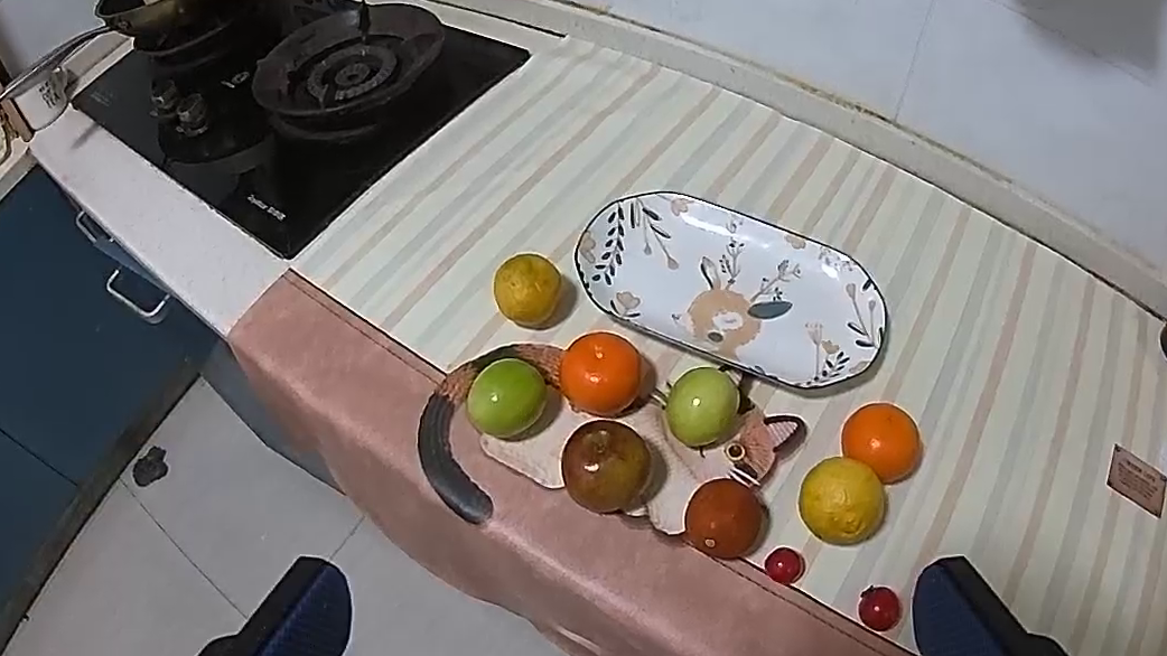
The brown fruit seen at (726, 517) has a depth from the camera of 456 millimetres.
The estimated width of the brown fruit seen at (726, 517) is 56 millimetres.
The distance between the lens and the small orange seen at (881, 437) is 490 millimetres.
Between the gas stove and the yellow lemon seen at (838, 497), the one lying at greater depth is the gas stove.
